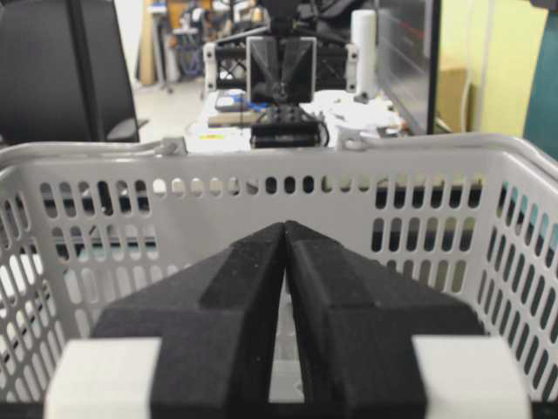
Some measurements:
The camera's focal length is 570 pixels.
> In terms of distance from the camera, by what margin does the basket at (261, 161) exceed the spot at (400, 378)? Reply in plain English.
It's 33.0 cm farther away.
> Find the depth of the spot at (194, 163). Reply in plain English.
The spot at (194, 163) sits about 40.6 cm away.
> What's the depth of the spot at (96, 352) in this frame? Reply in plain English.
Depth: 7.8 cm.
> How far do you reckon the spot at (180, 312) is from the basket at (261, 161)? Reply in plain English.
They're about 32.5 cm apart.
> What distance separates the spot at (180, 312) from the camera? Reply in plain English.
That's 8.5 cm.
> Is the camera more than 6 cm away from the spot at (410, 356)?
Yes.
> does the spot at (452, 144) sit closer to the lens than the spot at (391, 401) does
No.
